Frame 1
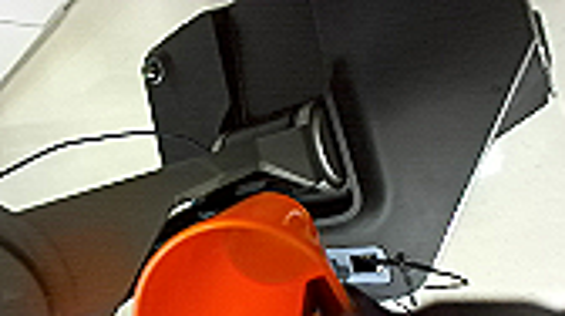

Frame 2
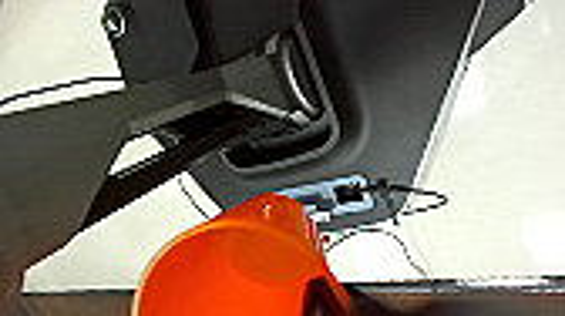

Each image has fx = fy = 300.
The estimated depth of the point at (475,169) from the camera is 647 millimeters.
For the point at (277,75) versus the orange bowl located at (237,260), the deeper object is the point at (277,75).
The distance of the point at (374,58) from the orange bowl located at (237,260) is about 307 millimeters.
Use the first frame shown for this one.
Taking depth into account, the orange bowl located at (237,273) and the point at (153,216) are 67 millimeters apart.
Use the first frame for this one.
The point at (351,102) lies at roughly 419 millimeters from the camera.
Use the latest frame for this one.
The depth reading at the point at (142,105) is 210 millimeters.
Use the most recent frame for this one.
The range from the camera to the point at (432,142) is 373 millimeters.
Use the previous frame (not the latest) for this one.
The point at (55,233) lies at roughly 144 millimeters from the camera.
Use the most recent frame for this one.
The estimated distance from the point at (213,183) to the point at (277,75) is 296 millimeters.
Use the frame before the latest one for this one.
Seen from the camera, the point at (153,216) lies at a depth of 188 millimeters.
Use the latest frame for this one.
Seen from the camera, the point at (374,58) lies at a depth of 380 millimeters.
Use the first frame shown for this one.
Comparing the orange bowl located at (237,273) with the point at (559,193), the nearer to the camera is the orange bowl located at (237,273).
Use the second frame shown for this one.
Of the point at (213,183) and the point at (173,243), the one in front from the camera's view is the point at (173,243).
